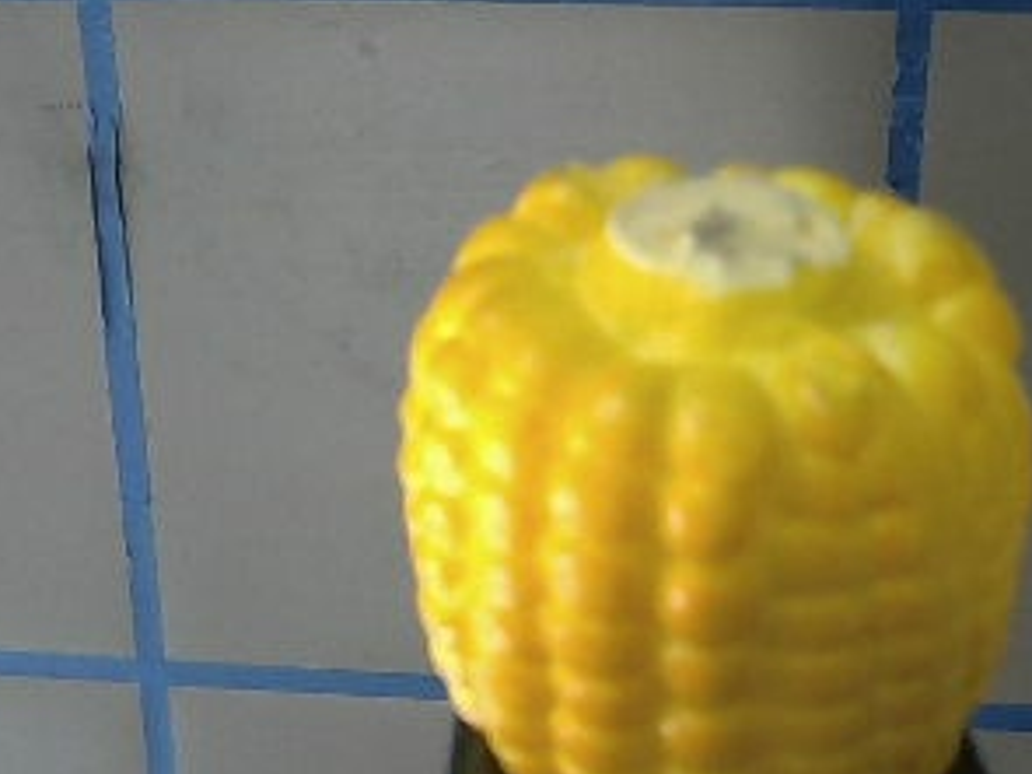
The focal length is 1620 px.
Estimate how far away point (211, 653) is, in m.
0.55
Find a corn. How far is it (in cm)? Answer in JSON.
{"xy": [718, 460], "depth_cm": 10.7}
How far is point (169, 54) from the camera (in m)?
0.48
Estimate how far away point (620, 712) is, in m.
0.12
